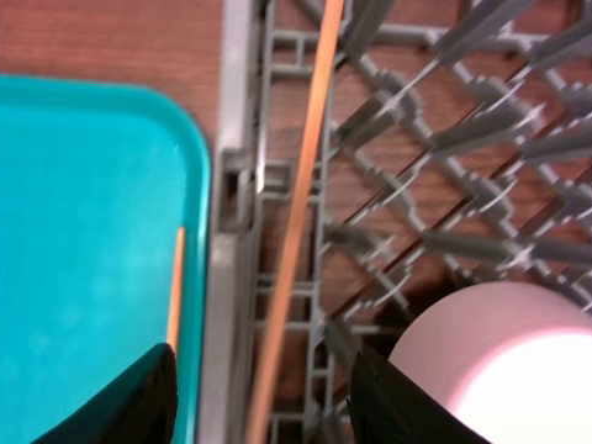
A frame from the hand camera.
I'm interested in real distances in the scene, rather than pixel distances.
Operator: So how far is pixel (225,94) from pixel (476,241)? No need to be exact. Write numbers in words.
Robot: One hundred twenty-four millimetres
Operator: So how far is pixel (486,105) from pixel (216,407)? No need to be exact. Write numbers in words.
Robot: Two hundred four millimetres
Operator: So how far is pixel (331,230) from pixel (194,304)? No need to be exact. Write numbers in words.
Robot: Eighty-eight millimetres
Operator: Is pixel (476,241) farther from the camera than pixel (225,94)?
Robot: Yes
